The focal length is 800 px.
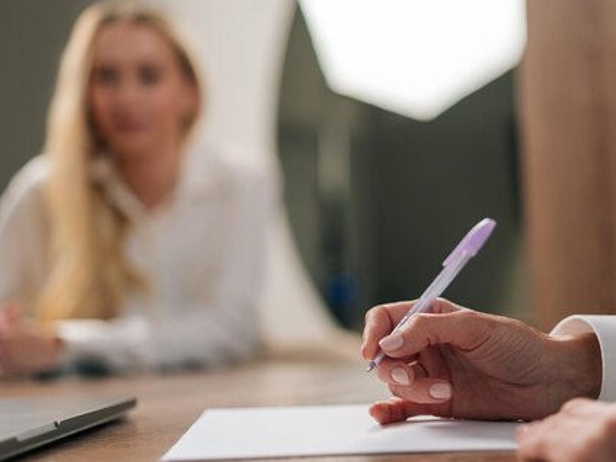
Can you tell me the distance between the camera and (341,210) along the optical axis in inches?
82.9

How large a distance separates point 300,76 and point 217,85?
294 millimetres

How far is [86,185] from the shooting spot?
5.66 ft

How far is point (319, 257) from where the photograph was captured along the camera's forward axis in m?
2.20

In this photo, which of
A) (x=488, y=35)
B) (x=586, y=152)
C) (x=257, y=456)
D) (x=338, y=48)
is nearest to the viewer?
(x=257, y=456)

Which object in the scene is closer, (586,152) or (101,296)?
(586,152)

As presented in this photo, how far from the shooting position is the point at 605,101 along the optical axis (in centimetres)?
97

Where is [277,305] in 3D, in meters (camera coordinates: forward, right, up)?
(2.36, -0.09, -0.22)

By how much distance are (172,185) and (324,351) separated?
52 cm

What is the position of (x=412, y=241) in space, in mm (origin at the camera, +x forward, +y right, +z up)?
(1750, 230, -22)

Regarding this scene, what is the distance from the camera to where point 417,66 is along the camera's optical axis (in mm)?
1831

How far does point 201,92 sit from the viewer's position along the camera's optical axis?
6.29 feet

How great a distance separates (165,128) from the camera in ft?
6.11

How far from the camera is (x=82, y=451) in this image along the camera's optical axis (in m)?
0.52

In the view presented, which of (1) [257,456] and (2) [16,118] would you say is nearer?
(1) [257,456]

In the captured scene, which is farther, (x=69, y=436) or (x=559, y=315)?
(x=559, y=315)

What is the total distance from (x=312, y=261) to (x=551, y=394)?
1.68m

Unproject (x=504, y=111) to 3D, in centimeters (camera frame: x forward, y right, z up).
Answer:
(146, 36, 22)

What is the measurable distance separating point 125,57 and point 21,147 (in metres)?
0.77

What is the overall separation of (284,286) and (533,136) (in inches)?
51.9

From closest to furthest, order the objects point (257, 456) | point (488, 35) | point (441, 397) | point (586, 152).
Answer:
point (257, 456) < point (441, 397) < point (586, 152) < point (488, 35)

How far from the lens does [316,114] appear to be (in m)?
2.20

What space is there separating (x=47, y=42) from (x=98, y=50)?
69 cm
